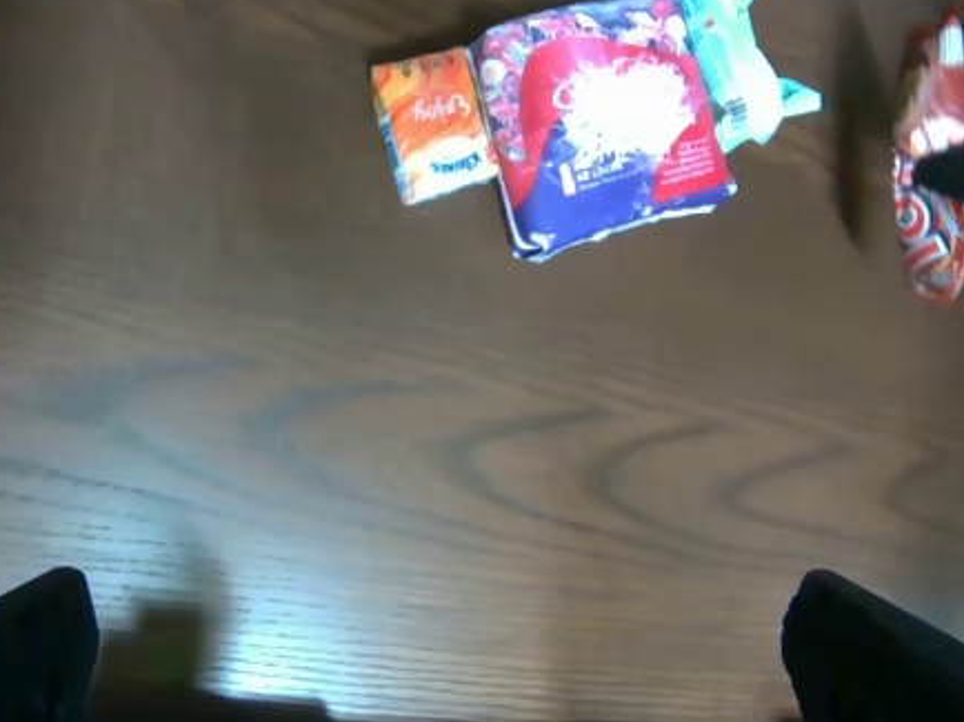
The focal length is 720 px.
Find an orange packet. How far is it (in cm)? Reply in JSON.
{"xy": [425, 87], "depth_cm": 38.5}
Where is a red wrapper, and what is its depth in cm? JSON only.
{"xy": [938, 121], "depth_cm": 41.5}
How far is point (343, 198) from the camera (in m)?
0.409
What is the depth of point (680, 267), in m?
0.466
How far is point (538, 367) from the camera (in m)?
0.441
